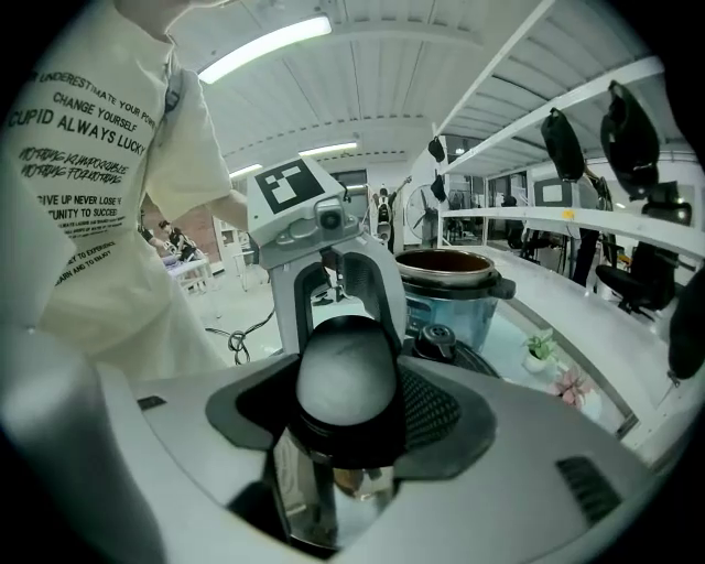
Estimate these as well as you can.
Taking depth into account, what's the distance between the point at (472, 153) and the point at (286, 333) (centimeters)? Roughly 145.5 cm in a straight line.
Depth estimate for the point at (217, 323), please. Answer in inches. 72.5 in or so.
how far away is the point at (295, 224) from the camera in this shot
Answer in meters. I'd estimate 0.150 m.
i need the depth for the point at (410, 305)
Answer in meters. I'd estimate 0.272 m.
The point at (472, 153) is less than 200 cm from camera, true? yes
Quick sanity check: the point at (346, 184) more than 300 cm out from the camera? yes
